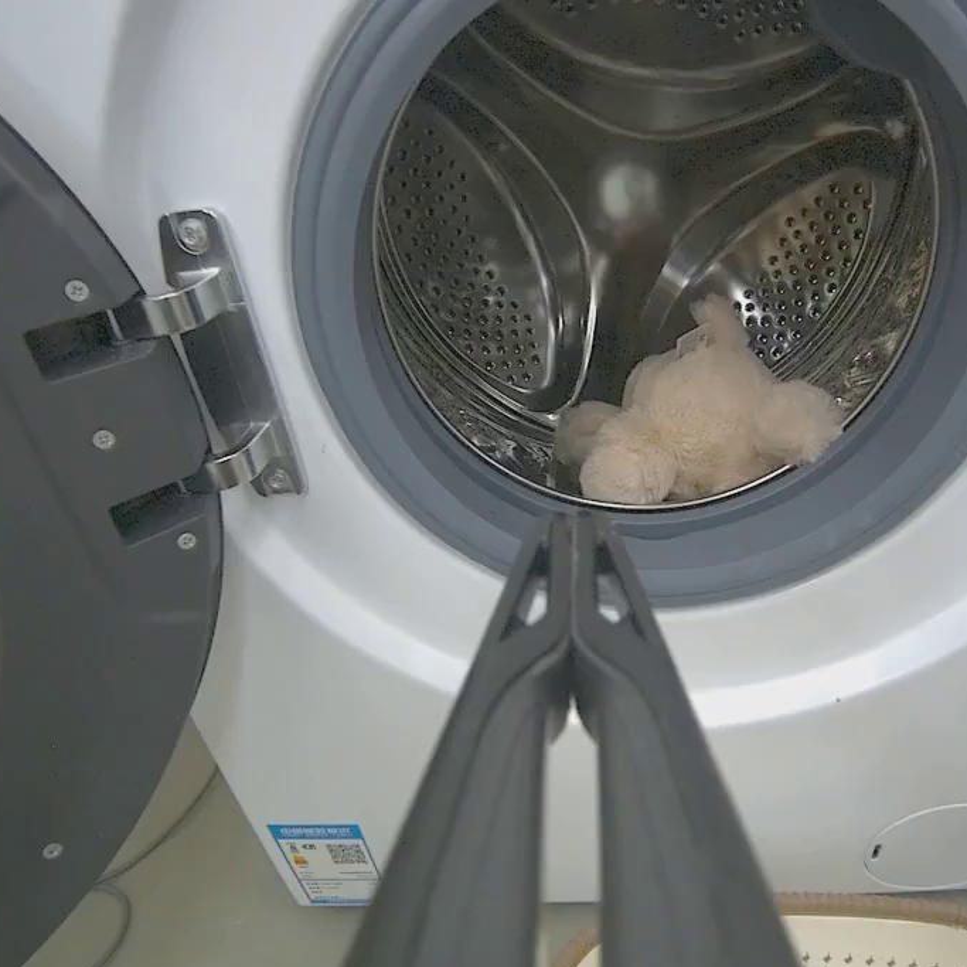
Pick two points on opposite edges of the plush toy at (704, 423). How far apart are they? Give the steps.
Real size ≈ 14.4 cm
Endpoints: (609, 502), (769, 370)
Apparent size = sqrt((769 - 609)^2 + (502 - 370)^2) = 207 px
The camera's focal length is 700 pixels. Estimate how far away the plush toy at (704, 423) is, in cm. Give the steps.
Depth = focal length * real size / apparent size = 700 * 14.4 / 207 = 48.7 cm
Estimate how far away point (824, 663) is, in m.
0.419
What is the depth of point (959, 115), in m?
0.275
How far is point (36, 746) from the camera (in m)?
0.283
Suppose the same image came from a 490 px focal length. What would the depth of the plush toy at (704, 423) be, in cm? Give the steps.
Depth = focal length * real size / apparent size = 490 * 14.4 / 207 = 34.1 cm
